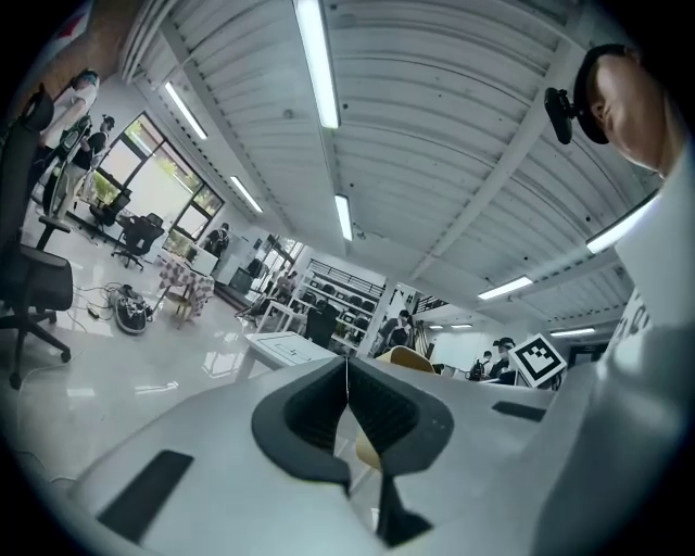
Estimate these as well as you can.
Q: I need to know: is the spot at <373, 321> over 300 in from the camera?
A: no
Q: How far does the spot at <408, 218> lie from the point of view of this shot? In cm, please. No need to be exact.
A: About 263 cm.
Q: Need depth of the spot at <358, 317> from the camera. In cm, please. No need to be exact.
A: Close to 391 cm.
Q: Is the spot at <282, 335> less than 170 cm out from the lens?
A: yes
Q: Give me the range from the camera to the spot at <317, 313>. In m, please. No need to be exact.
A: Somewhere near 2.13 m.
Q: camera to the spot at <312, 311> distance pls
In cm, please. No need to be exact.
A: Its depth is about 219 cm.
